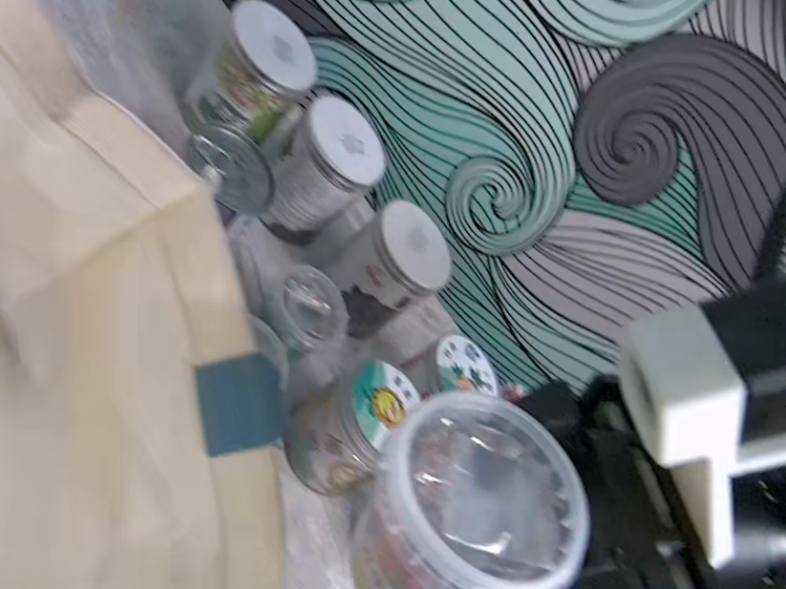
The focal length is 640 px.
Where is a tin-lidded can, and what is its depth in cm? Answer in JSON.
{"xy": [330, 167], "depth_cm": 53.5}
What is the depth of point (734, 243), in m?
0.630
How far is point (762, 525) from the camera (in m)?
0.230
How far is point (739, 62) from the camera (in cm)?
56.1
